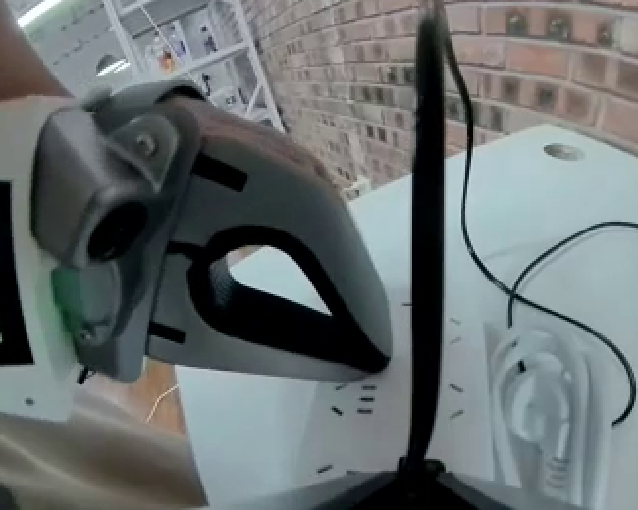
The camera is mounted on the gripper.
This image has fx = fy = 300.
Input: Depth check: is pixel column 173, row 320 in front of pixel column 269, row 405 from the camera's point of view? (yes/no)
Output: Yes.
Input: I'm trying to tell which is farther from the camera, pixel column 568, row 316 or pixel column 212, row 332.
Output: Pixel column 568, row 316 is the more distant one.
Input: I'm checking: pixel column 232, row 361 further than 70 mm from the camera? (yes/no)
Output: Yes.
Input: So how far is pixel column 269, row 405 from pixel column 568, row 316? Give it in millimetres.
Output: I get 209 mm.
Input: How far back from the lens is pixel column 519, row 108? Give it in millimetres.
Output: About 440 mm.
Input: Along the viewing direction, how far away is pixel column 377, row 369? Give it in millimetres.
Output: Estimated at 127 mm.
